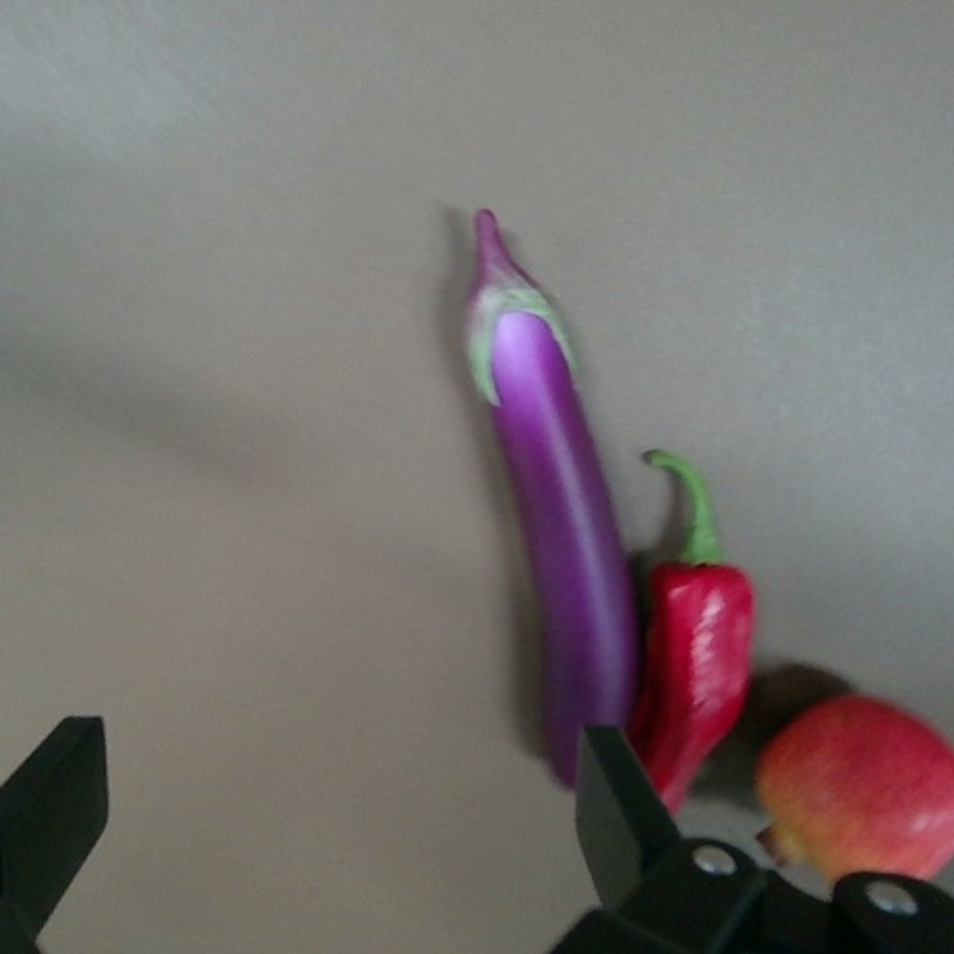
- You're trying to reach the red chili pepper. Move left or right?
= right
- If the end effector travels 8.6 centimetres straight along where it's pointed, does it stop short of the red chili pepper?
= yes
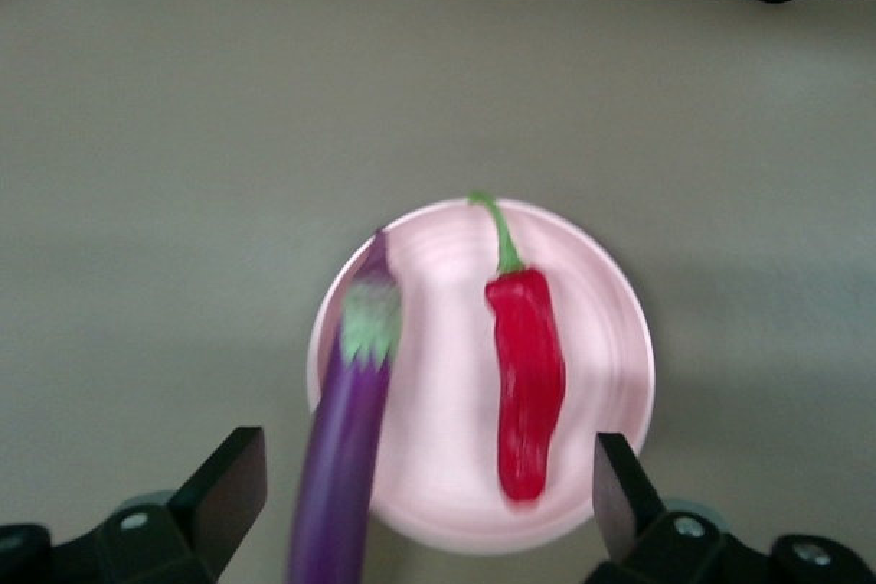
- You're trying to reach the red chili pepper @ 533,375. Move left or right?
= right
- If the end effector travels 6.8 centimetres straight along where it's pointed, does it stop short of the red chili pepper @ 533,375?
= yes
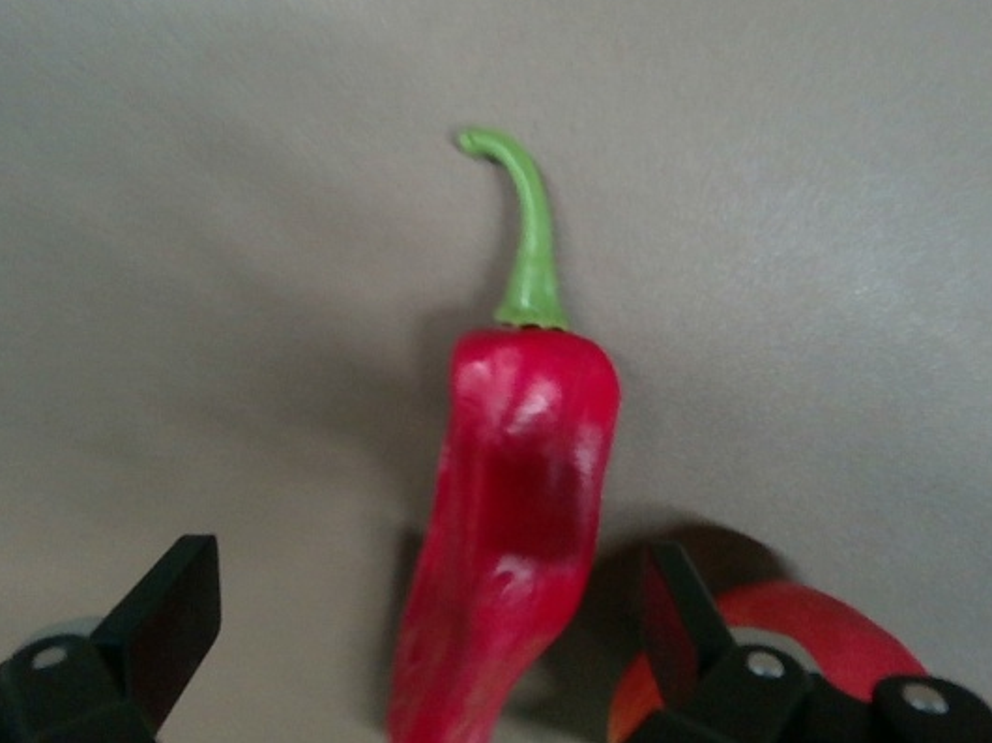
- You're trying to reach the red chili pepper @ 536,393. Move left or right?
= right
